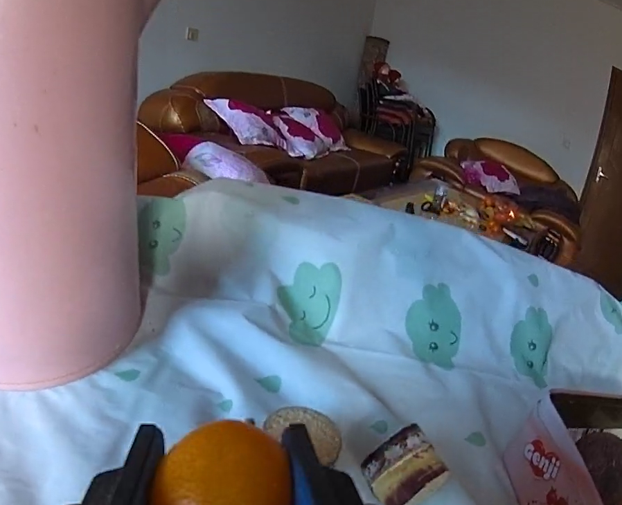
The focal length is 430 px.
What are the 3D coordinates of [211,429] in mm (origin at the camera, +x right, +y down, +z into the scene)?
(-24, 44, 96)

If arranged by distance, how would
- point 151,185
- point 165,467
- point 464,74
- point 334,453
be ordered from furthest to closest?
point 464,74 → point 151,185 → point 334,453 → point 165,467

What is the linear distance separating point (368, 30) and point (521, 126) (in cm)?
192.4

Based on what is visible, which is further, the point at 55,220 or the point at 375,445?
the point at 375,445

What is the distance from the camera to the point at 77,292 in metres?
0.18

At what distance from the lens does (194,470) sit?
8.5 cm

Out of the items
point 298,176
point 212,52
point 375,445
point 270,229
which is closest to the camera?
point 375,445

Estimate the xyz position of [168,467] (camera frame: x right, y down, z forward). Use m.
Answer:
(-0.033, 0.051, 0.088)

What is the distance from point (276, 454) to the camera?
96mm

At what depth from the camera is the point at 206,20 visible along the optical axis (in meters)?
2.57

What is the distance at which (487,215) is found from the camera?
2113 mm

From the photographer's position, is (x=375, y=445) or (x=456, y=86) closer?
(x=375, y=445)

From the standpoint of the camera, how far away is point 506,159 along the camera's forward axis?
12.173ft

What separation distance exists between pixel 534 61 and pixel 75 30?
15.398ft

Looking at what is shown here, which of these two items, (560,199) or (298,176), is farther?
(560,199)

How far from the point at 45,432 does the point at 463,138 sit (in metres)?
4.62

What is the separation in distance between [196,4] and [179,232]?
9.190 feet

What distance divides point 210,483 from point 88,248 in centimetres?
14.0

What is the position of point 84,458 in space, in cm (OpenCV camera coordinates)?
(-9.5, 8.7, 14.6)

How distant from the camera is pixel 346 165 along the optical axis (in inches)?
110.38

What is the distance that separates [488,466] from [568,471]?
2.06 inches

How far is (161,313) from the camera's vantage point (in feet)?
0.83

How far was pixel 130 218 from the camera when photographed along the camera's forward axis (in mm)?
214
